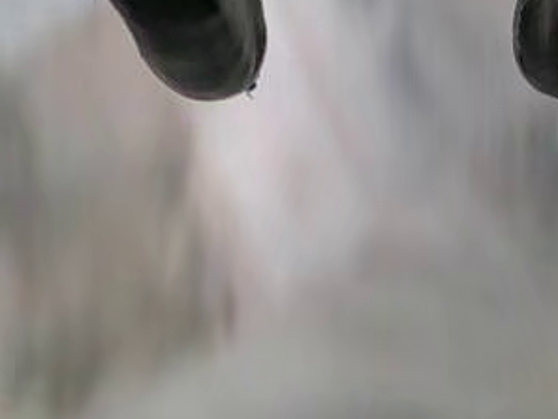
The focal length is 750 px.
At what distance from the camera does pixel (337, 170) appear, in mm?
629 mm.
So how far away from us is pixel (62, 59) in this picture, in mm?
645 mm.
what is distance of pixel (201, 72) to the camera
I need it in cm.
9 cm.
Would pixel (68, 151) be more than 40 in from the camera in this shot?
No.
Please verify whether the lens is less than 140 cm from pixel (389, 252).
Yes.
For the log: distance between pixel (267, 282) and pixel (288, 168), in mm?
101 mm.
